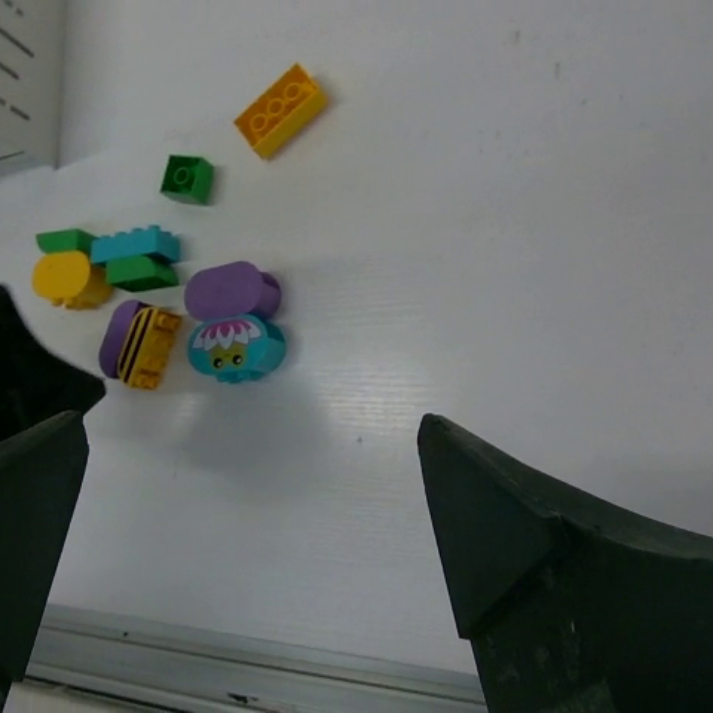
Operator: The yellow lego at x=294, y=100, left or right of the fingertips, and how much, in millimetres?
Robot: 19 millimetres right
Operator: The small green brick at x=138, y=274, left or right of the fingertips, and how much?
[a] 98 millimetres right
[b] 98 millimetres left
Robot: b
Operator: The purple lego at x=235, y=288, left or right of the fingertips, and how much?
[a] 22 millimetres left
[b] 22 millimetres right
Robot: a
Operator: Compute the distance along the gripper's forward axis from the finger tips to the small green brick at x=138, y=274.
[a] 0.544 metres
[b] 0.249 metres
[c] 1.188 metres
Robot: b
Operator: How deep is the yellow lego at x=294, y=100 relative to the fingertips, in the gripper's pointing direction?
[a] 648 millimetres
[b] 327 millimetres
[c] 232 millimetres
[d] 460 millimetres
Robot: b
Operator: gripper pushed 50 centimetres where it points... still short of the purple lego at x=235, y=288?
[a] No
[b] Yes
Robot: a
